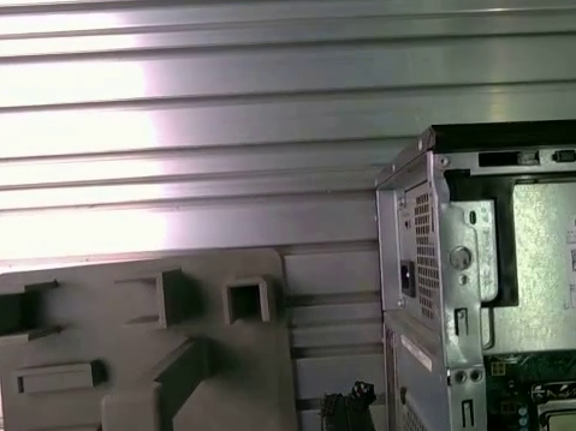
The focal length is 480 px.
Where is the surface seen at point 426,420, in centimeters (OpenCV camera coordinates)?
(6.8, 10.2, 22.9)

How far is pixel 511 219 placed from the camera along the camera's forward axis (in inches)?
7.78

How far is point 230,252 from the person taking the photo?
1.186 ft

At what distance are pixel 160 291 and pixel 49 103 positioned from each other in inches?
7.02

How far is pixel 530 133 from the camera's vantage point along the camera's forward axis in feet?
0.649

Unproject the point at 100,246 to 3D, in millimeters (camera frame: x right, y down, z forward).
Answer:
(-143, 24, 371)

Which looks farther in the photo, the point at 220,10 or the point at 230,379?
the point at 220,10

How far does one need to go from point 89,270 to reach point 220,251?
99mm

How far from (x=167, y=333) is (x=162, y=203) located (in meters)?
0.098

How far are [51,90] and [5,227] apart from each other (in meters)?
0.111

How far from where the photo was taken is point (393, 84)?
371 millimetres

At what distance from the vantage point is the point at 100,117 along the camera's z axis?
1.237 ft

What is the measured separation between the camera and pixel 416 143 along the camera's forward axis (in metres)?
0.221

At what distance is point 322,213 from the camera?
1.202 feet

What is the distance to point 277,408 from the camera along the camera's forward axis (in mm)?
354

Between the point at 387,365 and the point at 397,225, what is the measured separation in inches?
4.07

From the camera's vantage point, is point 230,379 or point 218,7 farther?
point 218,7

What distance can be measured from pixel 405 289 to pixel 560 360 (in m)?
0.136

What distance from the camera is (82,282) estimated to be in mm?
363

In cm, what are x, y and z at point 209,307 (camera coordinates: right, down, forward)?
(-5.8, 6.9, 35.9)
